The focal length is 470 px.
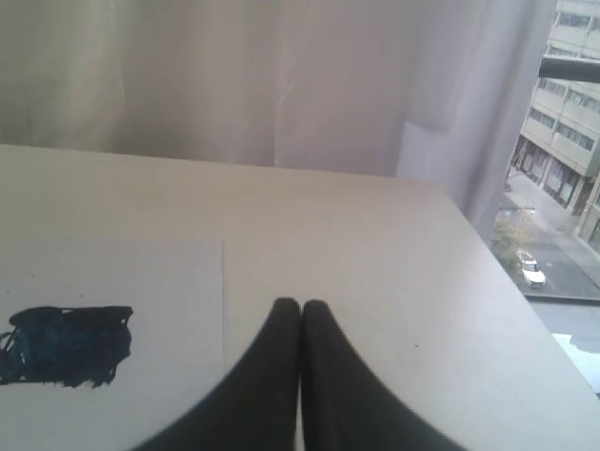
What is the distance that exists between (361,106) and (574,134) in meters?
1.789

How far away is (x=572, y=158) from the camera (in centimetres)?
221.0

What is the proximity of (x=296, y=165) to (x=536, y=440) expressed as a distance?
1.852 ft

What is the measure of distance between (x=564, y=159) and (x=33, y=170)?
2284 millimetres

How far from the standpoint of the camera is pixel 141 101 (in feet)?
2.489

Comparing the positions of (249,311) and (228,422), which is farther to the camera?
(249,311)

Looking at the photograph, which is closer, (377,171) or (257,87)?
(257,87)

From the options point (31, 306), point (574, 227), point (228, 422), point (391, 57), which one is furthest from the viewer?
point (574, 227)

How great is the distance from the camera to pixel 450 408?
1.194 feet

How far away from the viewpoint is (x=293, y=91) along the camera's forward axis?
0.752 m

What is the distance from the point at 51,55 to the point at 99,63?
0.075 m

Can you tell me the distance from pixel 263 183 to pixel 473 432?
453 mm

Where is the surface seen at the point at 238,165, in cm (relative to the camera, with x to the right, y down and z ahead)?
(-10.0, -9.7, 75.7)

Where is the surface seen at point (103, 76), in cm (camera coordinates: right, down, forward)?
(-31.3, -23.6, 74.3)

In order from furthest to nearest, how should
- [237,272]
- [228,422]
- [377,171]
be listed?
[377,171]
[237,272]
[228,422]

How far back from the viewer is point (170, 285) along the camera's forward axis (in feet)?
1.514

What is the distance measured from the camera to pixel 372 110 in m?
0.780

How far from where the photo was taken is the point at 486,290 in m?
0.508

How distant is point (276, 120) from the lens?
77.5 centimetres

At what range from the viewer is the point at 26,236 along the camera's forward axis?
1.685ft

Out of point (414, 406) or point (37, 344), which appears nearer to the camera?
point (414, 406)

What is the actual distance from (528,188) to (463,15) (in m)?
2.249

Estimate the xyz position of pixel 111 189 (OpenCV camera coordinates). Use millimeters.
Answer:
(-254, -49, 636)
